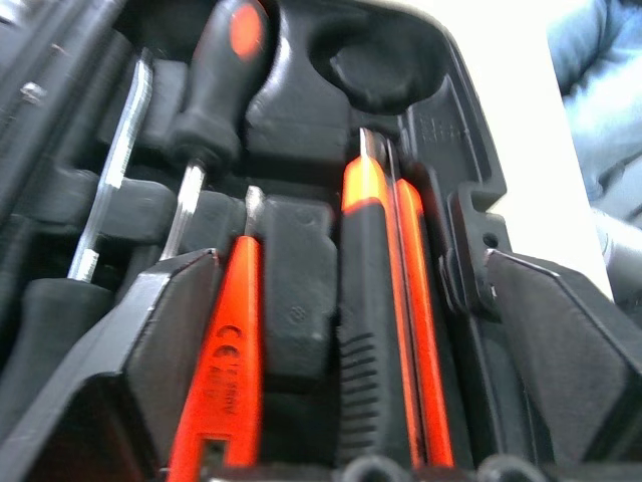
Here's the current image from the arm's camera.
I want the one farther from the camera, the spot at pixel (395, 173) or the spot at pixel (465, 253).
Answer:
The spot at pixel (395, 173)
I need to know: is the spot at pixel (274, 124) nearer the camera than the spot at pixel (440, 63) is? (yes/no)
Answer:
Yes
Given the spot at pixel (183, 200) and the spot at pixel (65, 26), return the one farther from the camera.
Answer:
The spot at pixel (65, 26)
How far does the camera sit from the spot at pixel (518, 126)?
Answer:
19.6 centimeters
